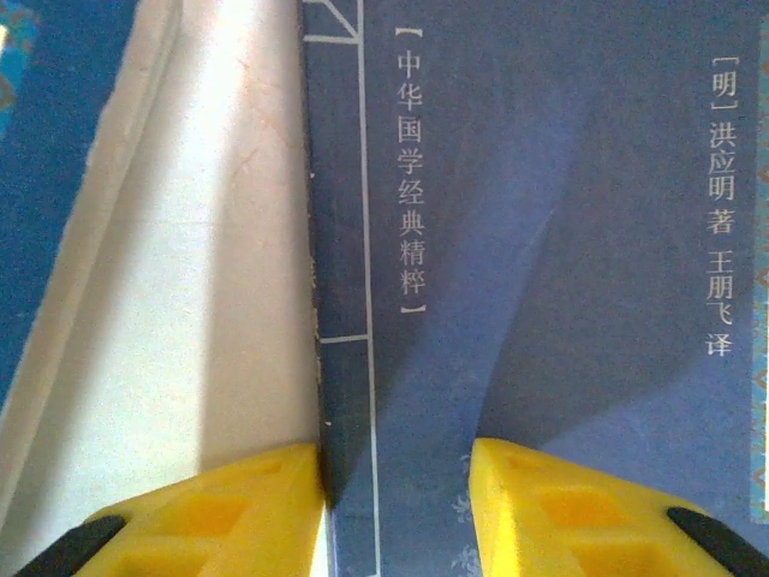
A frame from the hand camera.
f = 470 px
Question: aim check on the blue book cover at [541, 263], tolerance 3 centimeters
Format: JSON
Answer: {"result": false}

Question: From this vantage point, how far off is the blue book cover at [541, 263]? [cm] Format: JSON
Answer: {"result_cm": 9.1}

